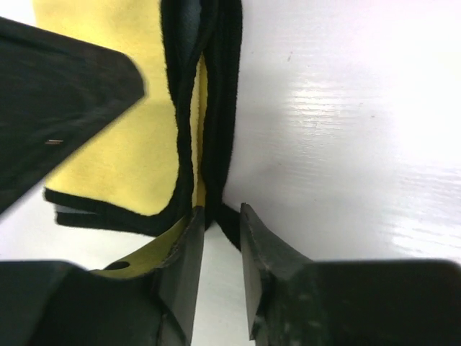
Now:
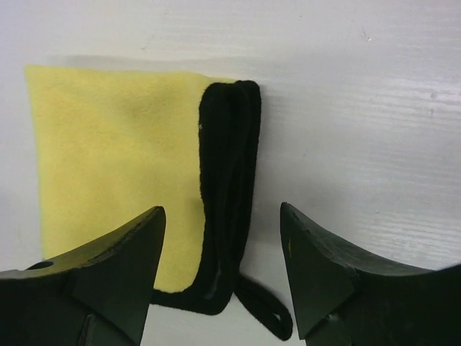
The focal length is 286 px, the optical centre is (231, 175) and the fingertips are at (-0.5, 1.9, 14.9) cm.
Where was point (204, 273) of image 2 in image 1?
[179, 193]
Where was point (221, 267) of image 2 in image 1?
[198, 184]
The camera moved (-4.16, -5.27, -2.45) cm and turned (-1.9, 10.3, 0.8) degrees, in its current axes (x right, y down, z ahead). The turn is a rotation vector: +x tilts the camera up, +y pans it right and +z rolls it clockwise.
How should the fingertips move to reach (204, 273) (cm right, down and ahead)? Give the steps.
Same point in image 1: (179, 193)
Lens distortion: small
Corrected for the turn = (179, 193) rotated by (1.9, -10.3, -0.8) degrees = (124, 185)
Shift in y = 185 - 273 = -88 px
Pixels from centre = 185 - 175 = 10 px
Depth = (focal length * move down - pixels from centre * move ahead) / shift = (286 * (-5.27) - 10 * (-2.45)) / (-88) = (-1507.22 - (-24.5)) / (-88) = -1482.72 / (-88) = 16.8 cm
Right of the camera = (x - centre x) * depth / focal length = (204 - 231) * 16.8 / 286 = -1.6 cm
Down from the camera = (y - centre y) * depth / focal length = (273 - 175) * 16.8 / 286 = 5.8 cm
From the fingertips = (right, down, depth) - fingertips = (-1.6, 5.8, 16.8) - (-0.5, 1.9, 14.9) = (-1.1, 3.9, 1.9) cm
Would the fingertips close on that exact spot? no
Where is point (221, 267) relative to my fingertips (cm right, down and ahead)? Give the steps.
Same point in image 1: (198, 184)
Lens distortion: small
Corrected for the turn = (198, 184) rotated by (1.9, -10.3, -0.8) degrees = (144, 175)
Shift in y = 175 - 267 = -92 px
Pixels from centre = 175 - 175 = 0 px
Depth = (focal length * move down - pixels from centre * move ahead) / shift = (286 * (-5.27) - 0 * (-2.45)) / (-92) = (-1507.22 - 0) / (-92) = -1507.22 / (-92) = 16.4 cm
Right of the camera = (x - centre x) * depth / focal length = (221 - 231) * 16.4 / 286 = -0.6 cm
Down from the camera = (y - centre y) * depth / focal length = (267 - 175) * 16.4 / 286 = 5.3 cm
From the fingertips = (right, down, depth) - fingertips = (-0.6, 5.3, 16.4) - (-0.5, 1.9, 14.9) = (-0.1, 3.4, 1.5) cm
Would the fingertips close on that exact spot? no
